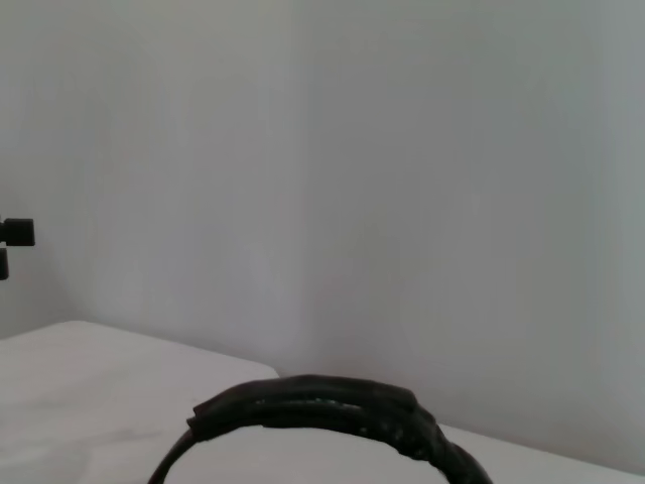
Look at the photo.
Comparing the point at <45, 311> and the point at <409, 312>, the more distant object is the point at <45, 311>.
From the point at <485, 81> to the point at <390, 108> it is 82 mm.
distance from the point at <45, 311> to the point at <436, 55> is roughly 707 mm
